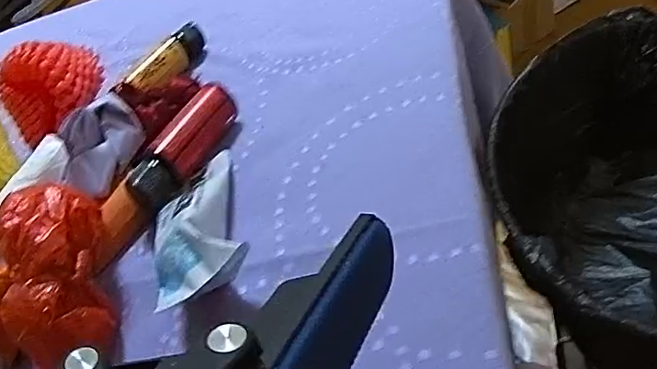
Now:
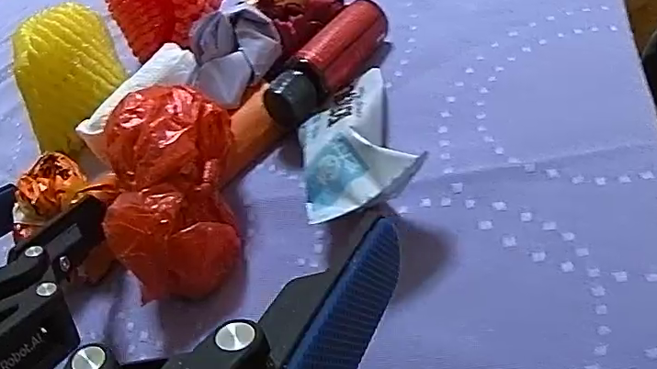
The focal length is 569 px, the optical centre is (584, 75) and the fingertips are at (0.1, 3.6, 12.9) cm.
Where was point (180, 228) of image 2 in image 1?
[61, 314]
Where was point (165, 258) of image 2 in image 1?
[52, 340]
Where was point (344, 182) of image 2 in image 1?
[183, 270]
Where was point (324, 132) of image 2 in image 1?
[170, 223]
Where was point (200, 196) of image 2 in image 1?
[76, 284]
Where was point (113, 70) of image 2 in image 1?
[7, 161]
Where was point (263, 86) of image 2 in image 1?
[126, 175]
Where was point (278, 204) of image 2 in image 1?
[146, 285]
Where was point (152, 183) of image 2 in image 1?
[34, 274]
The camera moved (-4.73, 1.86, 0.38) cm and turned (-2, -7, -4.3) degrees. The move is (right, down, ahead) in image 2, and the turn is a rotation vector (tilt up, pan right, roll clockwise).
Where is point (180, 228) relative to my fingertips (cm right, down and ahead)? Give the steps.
Same point in image 1: (61, 314)
Lens distortion: too large to triangulate
Estimated depth ≈ 14.4 cm
Right of the camera ≈ -13.0 cm
Down from the camera ≈ 4.9 cm
From the fingertips = (right, down, depth) − fingertips = (-13.0, 4.9, 14.4) − (0.1, 3.6, 12.9) = (-13.1, 1.3, 1.5) cm
If I closed now, would that point be between the fingertips? no
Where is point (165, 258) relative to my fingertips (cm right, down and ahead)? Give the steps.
Same point in image 1: (52, 340)
Lens distortion: too large to triangulate
Estimated depth ≈ 13.8 cm
Right of the camera ≈ -13.4 cm
Down from the camera ≈ 5.9 cm
From the fingertips = (right, down, depth) − fingertips = (-13.4, 5.9, 13.8) − (0.1, 3.6, 12.9) = (-13.5, 2.3, 0.9) cm
If I closed now, would that point be between the fingertips? no
